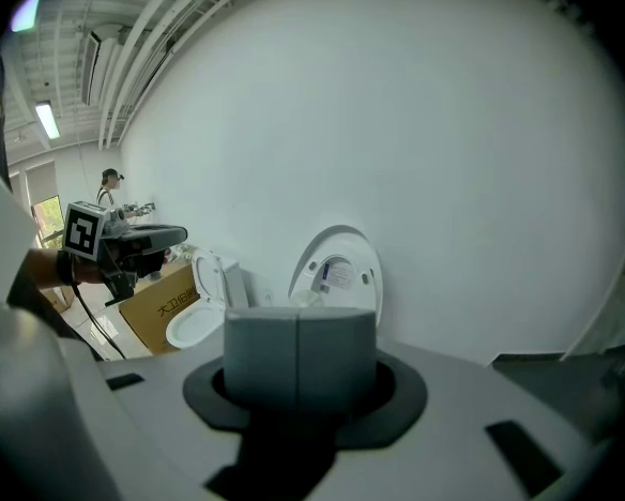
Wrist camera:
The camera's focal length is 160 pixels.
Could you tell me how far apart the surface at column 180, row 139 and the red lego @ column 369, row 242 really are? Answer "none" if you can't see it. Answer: none
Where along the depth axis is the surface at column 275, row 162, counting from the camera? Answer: Approximately 68.3cm.
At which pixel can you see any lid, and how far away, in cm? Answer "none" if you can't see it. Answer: column 337, row 274, 69.2cm
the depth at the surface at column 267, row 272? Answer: Approximately 96.4cm.
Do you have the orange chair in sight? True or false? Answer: False.
